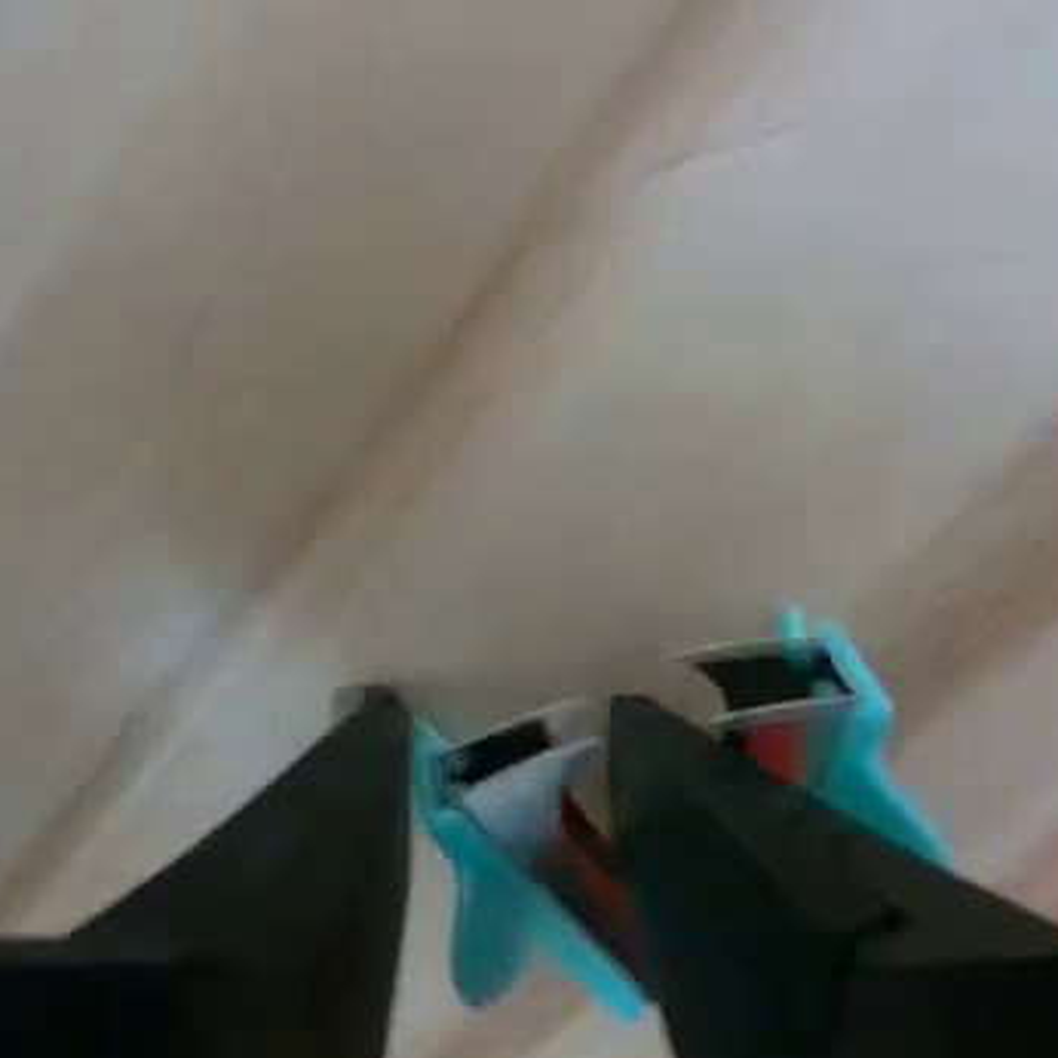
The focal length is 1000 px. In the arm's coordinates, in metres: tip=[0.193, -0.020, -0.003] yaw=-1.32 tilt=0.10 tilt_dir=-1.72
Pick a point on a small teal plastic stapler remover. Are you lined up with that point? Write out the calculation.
Small teal plastic stapler remover: pixel (507, 805)
Going straight down, the gripper lands at: (514, 739)
Offset right in the image ≈ -0.002 m
Offset up in the image ≈ -0.003 m
Image right, in the arm's axes = (cos(yaw), sin(yaw)) = (cos(-1.32), sin(-1.32)) = (0.248, -0.969)
Image up, in the arm's axes = (-sin(yaw), cos(yaw)) = (0.969, 0.248)
Move = offset right · image right + offset up · image up = -0.002 · (0.248, -0.969) + (-0.003) · (0.969, 0.248) = (-0.003, 0.001) m
Target = tip + move = (0.193, -0.020) + (-0.003, 0.001) = (0.190, -0.019) m
Distance to move = √((-0.003)² + 0.001²) = 0.003 m
Lined up (within 0.02 m)? 0.003 < 0.02, so yes
